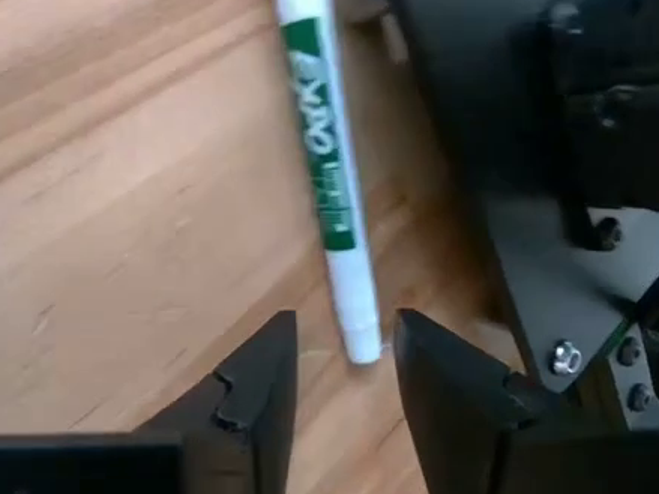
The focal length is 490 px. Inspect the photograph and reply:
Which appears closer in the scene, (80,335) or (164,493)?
(164,493)

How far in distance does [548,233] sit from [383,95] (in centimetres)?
5.9

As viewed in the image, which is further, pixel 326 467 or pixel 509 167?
pixel 326 467

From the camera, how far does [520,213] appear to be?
128mm

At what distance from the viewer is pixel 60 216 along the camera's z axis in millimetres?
99

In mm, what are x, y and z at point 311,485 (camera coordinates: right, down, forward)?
(-6, 73, 148)

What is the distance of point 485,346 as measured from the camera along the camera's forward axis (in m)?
0.18

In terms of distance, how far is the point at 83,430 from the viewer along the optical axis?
107 millimetres

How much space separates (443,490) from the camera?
0.262 ft

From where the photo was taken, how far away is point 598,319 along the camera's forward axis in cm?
15.2

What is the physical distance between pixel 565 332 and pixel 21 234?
144 mm

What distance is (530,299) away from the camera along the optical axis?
0.451ft

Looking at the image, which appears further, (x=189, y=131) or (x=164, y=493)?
(x=189, y=131)

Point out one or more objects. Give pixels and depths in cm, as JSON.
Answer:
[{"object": "dark metal bracket", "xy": [499, 155], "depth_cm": 12.1}]

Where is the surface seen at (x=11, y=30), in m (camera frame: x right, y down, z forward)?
(-0.062, -0.042, 0.090)

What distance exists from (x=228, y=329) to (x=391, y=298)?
0.05 meters

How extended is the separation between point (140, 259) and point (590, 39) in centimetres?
11.3

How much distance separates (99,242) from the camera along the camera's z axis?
0.10 meters
